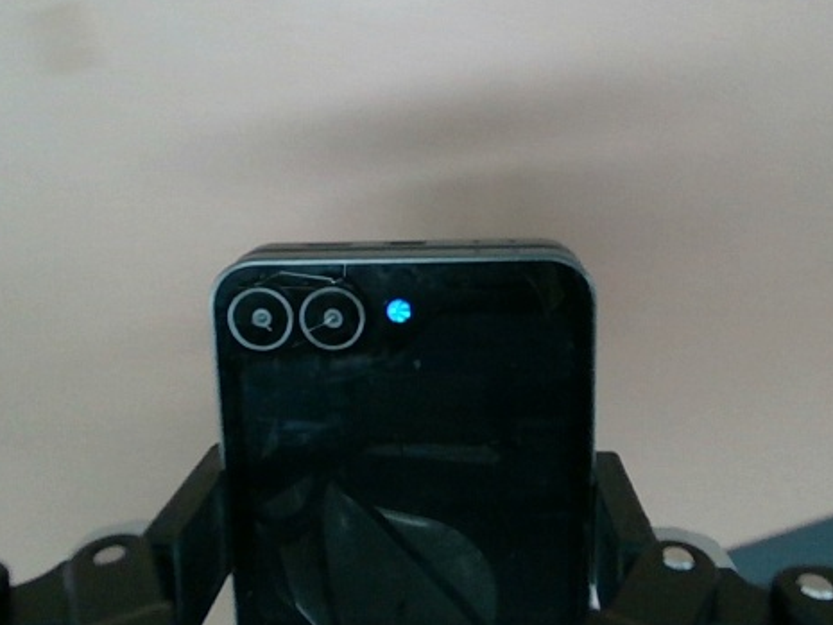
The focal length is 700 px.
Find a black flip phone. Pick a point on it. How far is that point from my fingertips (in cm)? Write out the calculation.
Where the fingertips would meet: pixel (415, 474), depth ≈ 16.4 cm
Black flip phone: pixel (407, 382), depth ≈ 13.1 cm
Forward = object depth - fingertip depth = 13.1 - 16.4 = -3.3 cm
Right of the fingertips ≈ 0.1 cm
Down from the fingertips ≈ -3.0 cm
Total distance = √(forward² + right² + down²) = √((-3.3)² + 0.1² + (-3.0)²) = 4.5 cm
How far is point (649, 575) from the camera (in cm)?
10.4
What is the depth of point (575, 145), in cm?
33.6
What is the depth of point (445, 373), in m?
0.131
